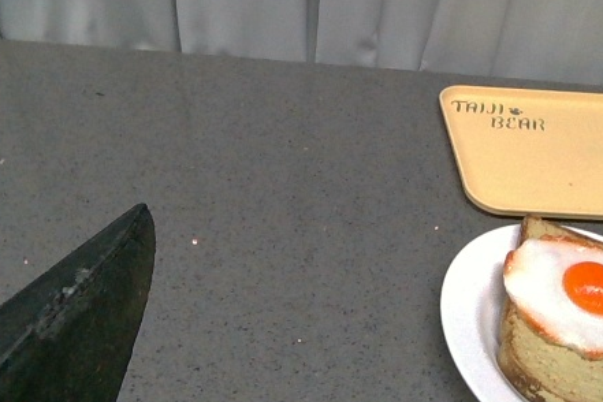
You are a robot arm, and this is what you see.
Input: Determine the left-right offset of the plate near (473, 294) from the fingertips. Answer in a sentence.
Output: I'd say 0.098 metres to the right.
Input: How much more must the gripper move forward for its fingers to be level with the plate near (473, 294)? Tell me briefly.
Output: Estimated 0.207 metres.
